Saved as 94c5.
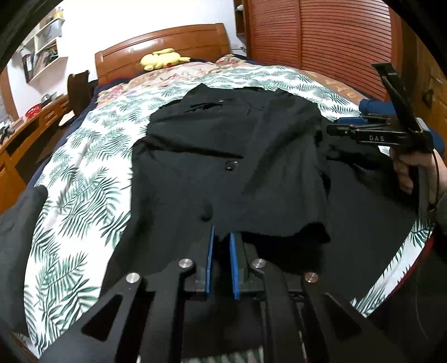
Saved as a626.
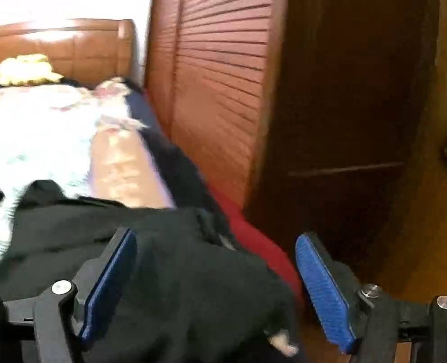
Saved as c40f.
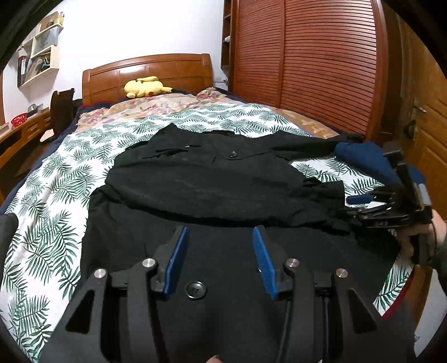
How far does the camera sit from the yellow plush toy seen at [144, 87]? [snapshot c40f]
Close to 127.3 cm.
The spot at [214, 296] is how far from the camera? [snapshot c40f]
Around 15.4 cm.
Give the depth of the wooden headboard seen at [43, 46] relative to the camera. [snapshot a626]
Looks like 147.1 cm.
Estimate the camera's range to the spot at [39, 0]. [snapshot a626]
That's 136.2 cm.
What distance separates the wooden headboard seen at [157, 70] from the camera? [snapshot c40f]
138.7 cm, roughly.
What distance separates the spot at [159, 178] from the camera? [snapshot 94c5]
Roughly 24.3 cm from the viewpoint.
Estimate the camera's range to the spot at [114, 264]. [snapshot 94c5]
About 12.7 cm from the camera.
